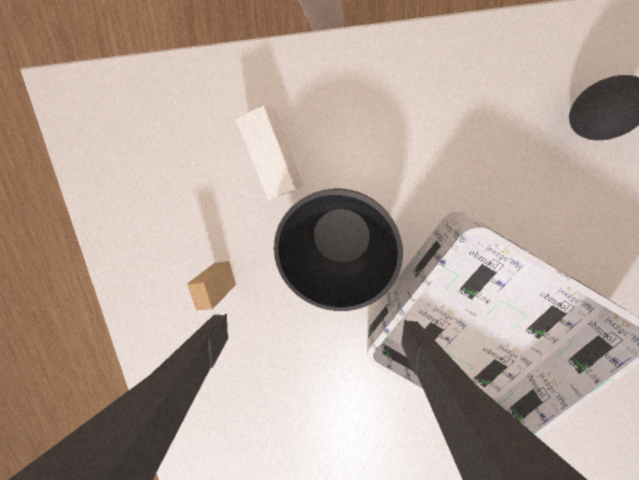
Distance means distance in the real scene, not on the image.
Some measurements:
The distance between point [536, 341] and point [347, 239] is 0.20 metres.
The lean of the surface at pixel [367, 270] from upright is 34°.
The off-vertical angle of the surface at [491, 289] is 90°.
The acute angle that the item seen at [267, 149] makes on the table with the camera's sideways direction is 70°.
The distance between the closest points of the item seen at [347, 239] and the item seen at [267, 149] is 0.01 metres.
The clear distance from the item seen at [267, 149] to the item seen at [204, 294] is 0.09 metres.
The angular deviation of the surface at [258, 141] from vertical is 90°.
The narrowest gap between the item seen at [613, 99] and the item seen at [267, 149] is 0.20 metres.
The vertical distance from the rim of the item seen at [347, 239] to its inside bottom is 0.05 metres.
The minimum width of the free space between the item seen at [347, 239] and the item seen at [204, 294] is 0.07 metres.
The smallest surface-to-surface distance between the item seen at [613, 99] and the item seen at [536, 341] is 0.08 metres.
